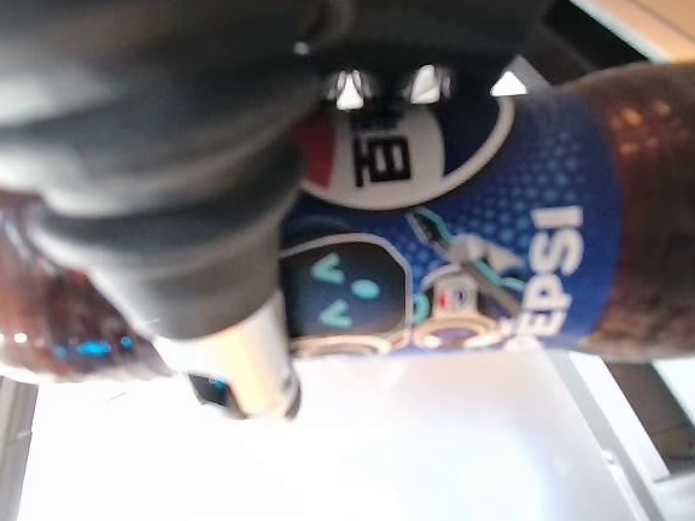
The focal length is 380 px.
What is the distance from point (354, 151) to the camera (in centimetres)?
7.6

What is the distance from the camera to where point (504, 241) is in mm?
75

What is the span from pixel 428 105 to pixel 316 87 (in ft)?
0.115

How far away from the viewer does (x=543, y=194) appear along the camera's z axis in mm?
75

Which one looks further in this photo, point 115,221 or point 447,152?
point 447,152

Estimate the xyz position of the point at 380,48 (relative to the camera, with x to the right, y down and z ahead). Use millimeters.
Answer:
(6, -37, 70)

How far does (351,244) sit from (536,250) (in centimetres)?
3.5

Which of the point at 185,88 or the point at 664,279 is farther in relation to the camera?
the point at 664,279

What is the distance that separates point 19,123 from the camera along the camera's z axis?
41 millimetres

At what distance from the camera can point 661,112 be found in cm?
7.7

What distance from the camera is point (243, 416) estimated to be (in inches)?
3.26

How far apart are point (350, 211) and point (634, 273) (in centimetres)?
5.6

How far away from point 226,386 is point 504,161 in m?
0.072

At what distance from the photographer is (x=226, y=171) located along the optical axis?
4.9 centimetres

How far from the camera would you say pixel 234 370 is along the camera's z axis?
0.071 m

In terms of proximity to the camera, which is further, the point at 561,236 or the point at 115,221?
the point at 561,236

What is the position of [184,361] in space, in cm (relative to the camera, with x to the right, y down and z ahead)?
(-3.1, 1.9, 7.0)

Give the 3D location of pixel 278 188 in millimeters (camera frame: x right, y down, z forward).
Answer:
(-10, -11, 56)

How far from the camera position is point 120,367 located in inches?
3.18

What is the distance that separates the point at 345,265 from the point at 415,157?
0.025 metres
